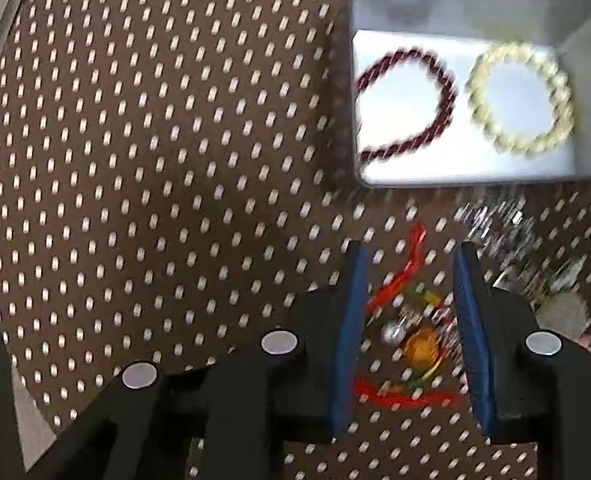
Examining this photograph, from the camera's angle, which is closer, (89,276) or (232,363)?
(232,363)

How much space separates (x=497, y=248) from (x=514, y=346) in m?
0.156

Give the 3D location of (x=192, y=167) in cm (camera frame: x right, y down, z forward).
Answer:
(-5.0, -3.2, 21.5)

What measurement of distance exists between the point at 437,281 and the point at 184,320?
12.2 centimetres

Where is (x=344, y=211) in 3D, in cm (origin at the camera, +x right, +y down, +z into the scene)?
(2.3, -1.3, 21.7)

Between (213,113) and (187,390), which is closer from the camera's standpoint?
(187,390)

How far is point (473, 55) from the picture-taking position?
222 millimetres

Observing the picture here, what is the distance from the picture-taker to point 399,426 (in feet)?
0.693

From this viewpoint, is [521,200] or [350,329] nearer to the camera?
[350,329]

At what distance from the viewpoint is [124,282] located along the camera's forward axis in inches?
8.27

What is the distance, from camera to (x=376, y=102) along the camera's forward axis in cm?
21.7

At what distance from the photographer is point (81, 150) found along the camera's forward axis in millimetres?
212

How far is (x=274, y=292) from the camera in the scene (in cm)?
21.2

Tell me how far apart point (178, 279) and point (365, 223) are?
0.092 metres

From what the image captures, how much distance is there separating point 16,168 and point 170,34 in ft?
0.358

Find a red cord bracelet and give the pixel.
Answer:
[410,318]

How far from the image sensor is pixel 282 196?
21.6 cm

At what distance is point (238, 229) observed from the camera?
0.214 meters
